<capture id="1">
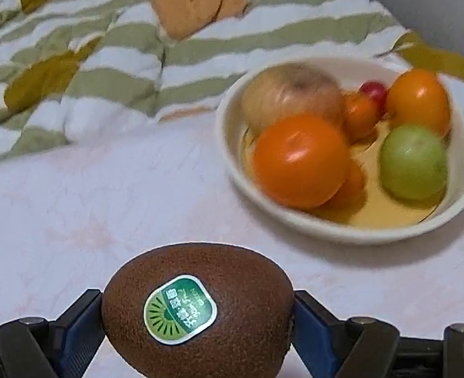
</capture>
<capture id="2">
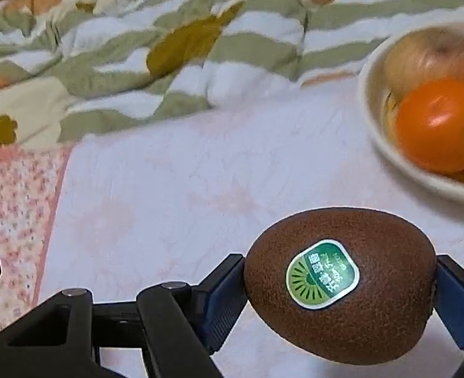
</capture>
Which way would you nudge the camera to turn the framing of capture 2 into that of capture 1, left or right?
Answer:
right
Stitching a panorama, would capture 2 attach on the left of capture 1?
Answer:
yes
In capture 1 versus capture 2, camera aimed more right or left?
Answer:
right
